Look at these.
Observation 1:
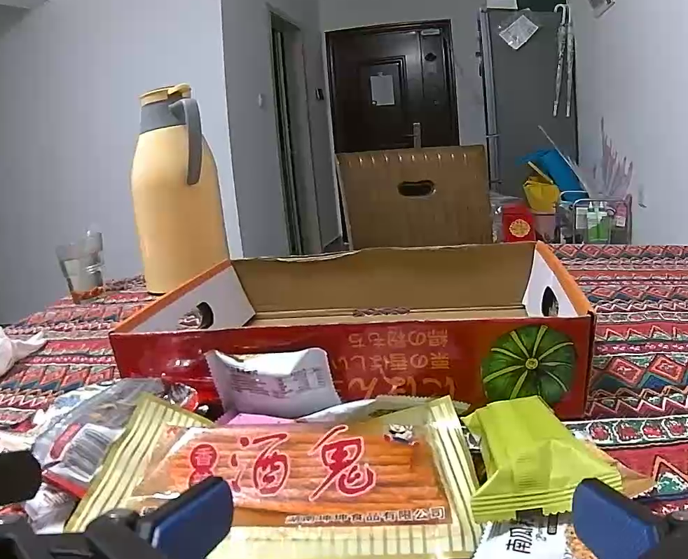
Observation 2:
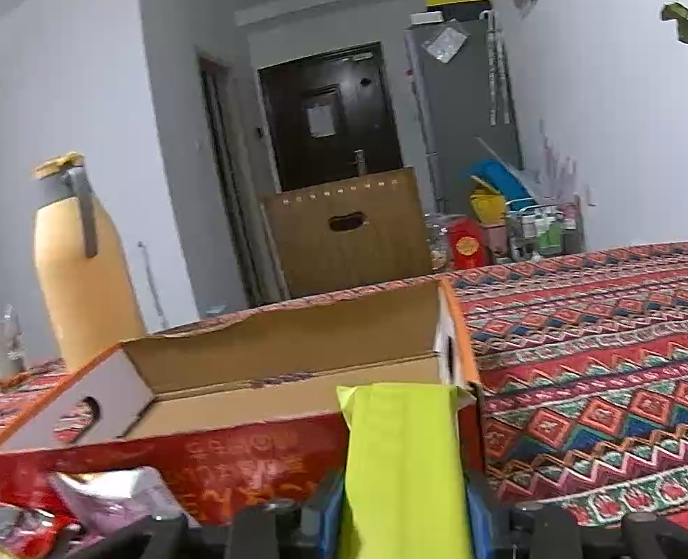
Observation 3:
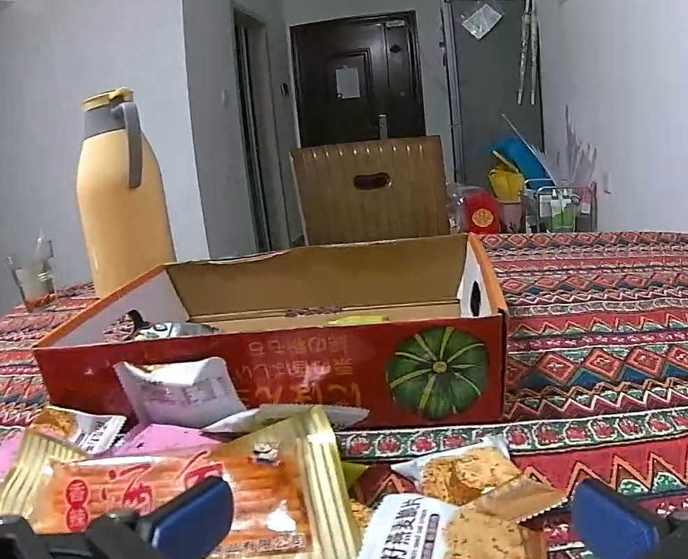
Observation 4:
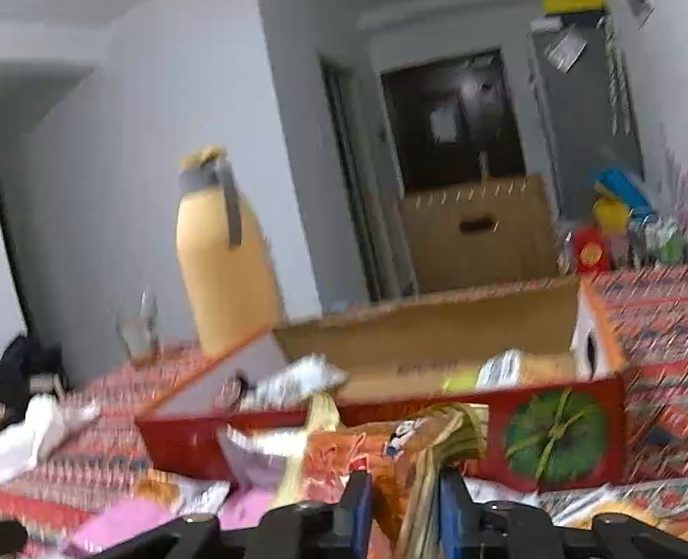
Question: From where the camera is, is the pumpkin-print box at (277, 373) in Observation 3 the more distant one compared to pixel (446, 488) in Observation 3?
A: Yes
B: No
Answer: A: Yes

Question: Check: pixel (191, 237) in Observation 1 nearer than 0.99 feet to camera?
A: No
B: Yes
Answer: A: No

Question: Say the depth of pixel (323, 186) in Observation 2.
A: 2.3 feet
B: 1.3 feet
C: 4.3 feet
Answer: C: 4.3 feet

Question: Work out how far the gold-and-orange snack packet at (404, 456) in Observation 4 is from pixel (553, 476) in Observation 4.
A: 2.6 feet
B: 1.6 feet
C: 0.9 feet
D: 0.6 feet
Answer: D: 0.6 feet

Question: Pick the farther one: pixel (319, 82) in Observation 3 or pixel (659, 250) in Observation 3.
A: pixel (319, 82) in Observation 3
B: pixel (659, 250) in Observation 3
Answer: A: pixel (319, 82) in Observation 3

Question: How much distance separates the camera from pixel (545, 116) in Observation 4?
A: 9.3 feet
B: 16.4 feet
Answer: A: 9.3 feet

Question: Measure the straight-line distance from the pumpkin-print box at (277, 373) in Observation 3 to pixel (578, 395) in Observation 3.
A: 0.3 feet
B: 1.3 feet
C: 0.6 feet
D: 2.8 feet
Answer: C: 0.6 feet

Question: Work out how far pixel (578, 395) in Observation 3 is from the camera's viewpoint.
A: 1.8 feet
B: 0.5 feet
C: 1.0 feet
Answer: C: 1.0 feet

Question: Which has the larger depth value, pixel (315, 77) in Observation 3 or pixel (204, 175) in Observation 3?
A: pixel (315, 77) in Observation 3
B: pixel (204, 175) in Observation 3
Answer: A: pixel (315, 77) in Observation 3

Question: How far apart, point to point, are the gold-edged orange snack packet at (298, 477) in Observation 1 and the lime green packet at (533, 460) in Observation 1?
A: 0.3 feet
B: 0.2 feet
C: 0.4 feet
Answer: A: 0.3 feet

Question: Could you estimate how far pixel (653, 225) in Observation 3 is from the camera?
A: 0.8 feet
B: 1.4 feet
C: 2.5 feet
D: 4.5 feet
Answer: D: 4.5 feet

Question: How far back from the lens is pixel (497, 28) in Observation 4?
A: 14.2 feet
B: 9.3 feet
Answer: A: 14.2 feet

